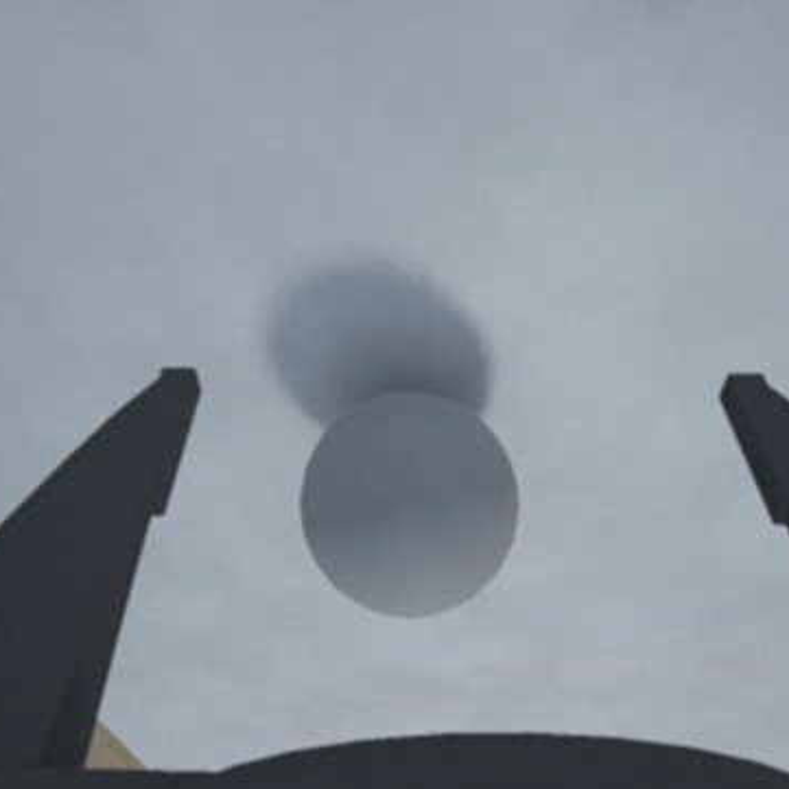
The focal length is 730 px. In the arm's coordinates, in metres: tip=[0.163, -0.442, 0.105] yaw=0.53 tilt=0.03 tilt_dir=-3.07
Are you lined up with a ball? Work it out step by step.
Ball: at (409, 505)
Where the gripper would land: (453, 201)
Offset right in the image: about -0.010 m
Offset up in the image: about -0.060 m
Image right, in the arm's axes = (cos(yaw), sin(yaw)) = (cos(0.53), sin(0.53)) = (0.863, 0.506)
Image up, in the arm's axes = (-sin(yaw), cos(yaw)) = (-0.506, 0.863)
Move = offset right * image right + offset up * image up = -0.010 * (0.863, 0.506) + (-0.060) * (-0.506, 0.863) = (0.022, -0.057) m
Target = tip + move = (0.163, -0.442) + (0.022, -0.057) = (0.185, -0.499) m
Distance to move = sqrt(0.022^2 + (-0.057)^2) = 0.061 m
Lined up (within 0.02 m)? 0.061 >= 0.02, so no
